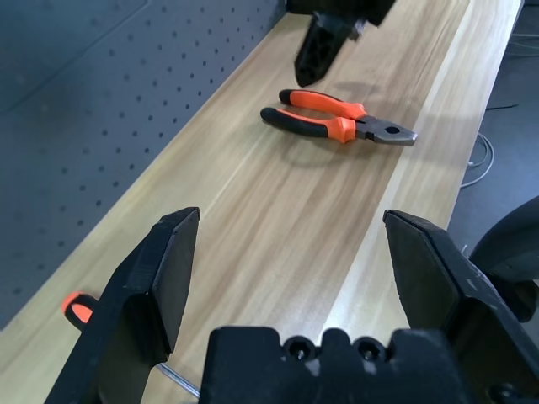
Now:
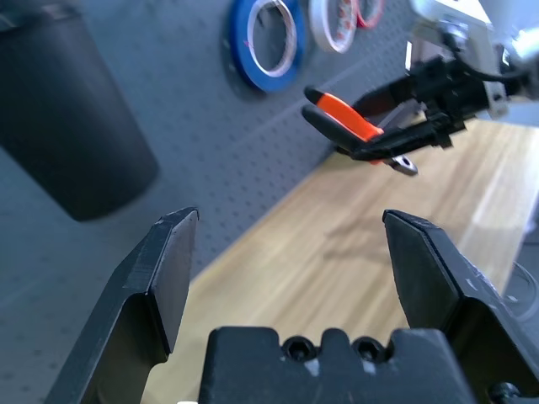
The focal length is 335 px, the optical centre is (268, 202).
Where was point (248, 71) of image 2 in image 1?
out of view
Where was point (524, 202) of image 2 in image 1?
[500, 33]
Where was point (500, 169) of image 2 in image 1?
[473, 3]
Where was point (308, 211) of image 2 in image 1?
[264, 80]
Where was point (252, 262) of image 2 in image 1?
[208, 142]
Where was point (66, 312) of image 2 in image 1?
out of view
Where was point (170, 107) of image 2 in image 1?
out of view
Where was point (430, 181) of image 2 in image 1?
[397, 26]
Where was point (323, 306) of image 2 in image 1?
[294, 172]
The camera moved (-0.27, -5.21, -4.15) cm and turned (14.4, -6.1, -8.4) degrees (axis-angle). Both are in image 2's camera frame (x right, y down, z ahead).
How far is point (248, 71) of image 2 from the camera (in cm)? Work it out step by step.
In image 1: out of view, so can't triangulate
Depth by eye: about 35.6 cm
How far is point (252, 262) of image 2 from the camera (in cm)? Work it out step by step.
In image 1: (208, 142)
Lens distortion: small
Corrected for the turn = (208, 142) rotated by (-14.4, 6.1, 8.4) degrees = (248, 222)
Disparity in y = 222 - 262 = -40 px
Pixels from centre = 222 - 202 = 20 px
Depth = (focal length * move down - pixels from centre * move ahead) / disparity = (335 * (-5.21) - 20 * (-4.15)) / (-40) = (-1745.35 - (-83)) / (-40) = -1662.35 / (-40) = 41.6 cm
